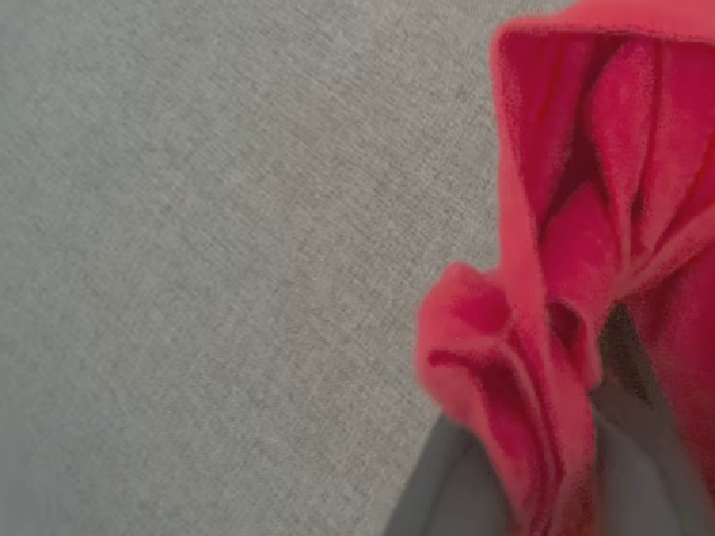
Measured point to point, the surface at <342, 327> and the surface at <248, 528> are 56 mm apart.
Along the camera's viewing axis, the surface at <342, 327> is 175 mm out.
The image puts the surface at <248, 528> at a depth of 188 mm.
